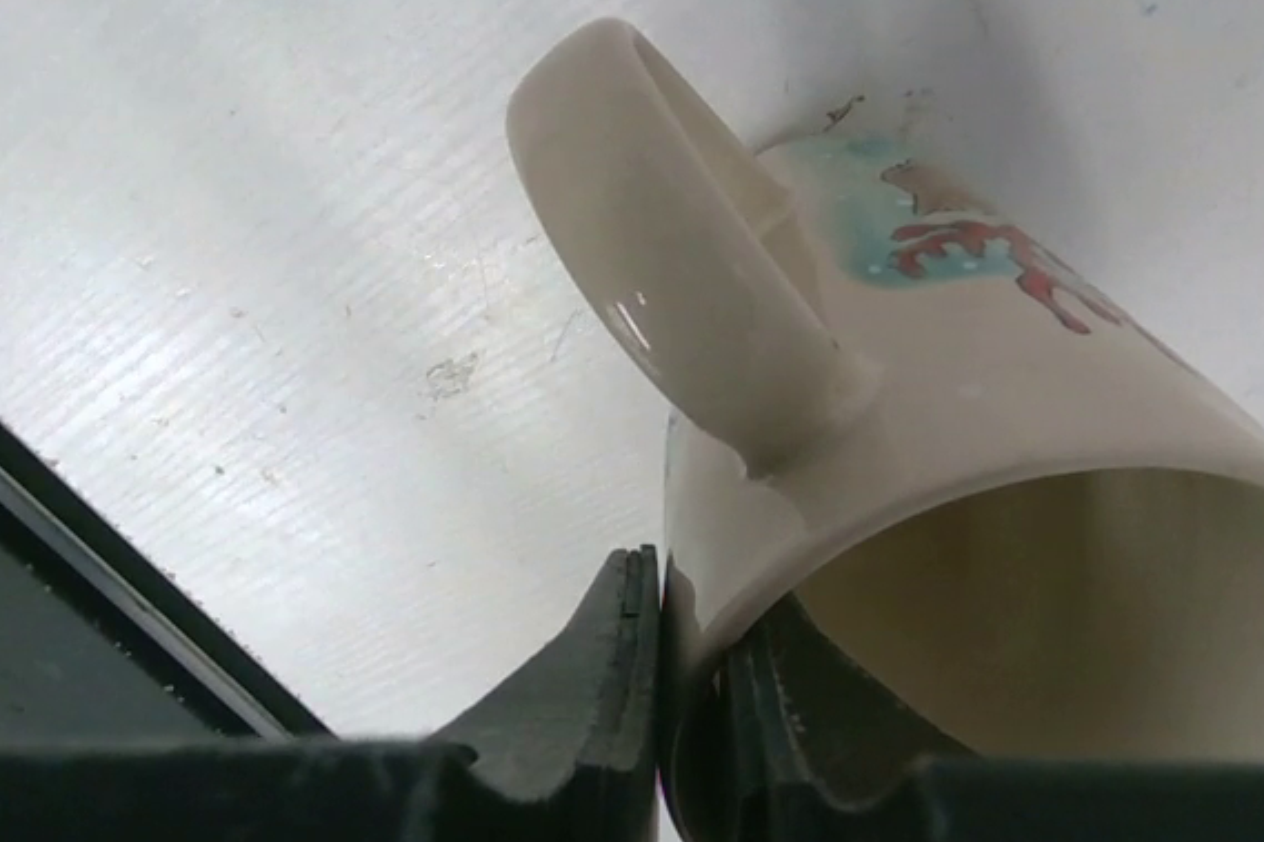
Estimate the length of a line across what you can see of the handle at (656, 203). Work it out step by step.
Real size ≈ 5.2 cm
Edges: (549, 54), (823, 434)
Size in the image = √((823 - 549)² + (434 - 54)²) = 468 px
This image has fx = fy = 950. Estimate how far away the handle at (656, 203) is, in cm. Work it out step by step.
Distance = focal length × real size / size in the image = 950 × 5.2 / 468 = 10.6 cm
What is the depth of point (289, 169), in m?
0.225
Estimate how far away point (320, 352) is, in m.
0.247
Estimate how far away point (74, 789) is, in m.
0.031
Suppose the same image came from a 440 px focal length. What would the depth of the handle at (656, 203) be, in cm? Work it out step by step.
Distance = focal length × real size / size in the image = 440 × 5.2 / 468 = 4.9 cm
